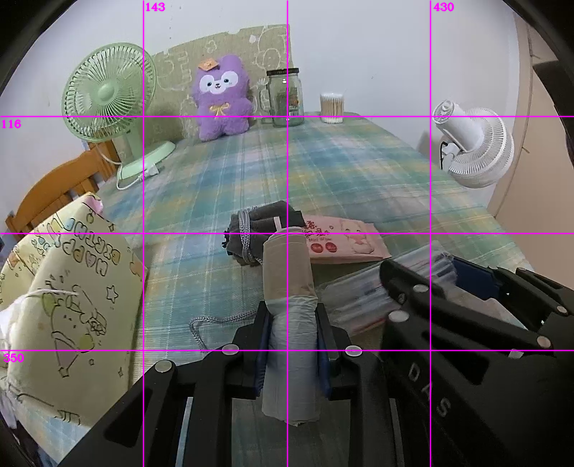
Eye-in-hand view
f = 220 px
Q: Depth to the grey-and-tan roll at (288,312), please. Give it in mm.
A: 94 mm
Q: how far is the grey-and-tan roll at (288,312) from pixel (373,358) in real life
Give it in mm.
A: 42 mm
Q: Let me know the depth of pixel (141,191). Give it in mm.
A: 311 mm
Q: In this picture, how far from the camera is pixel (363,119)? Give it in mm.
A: 466 mm
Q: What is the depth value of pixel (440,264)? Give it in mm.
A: 124 mm
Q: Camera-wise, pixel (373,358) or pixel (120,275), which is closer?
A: pixel (373,358)
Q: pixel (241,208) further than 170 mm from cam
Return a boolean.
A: true
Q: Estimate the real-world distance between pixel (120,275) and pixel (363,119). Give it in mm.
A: 581 mm
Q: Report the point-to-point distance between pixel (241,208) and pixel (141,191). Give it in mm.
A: 227 mm
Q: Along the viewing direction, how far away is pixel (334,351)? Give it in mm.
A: 73 mm
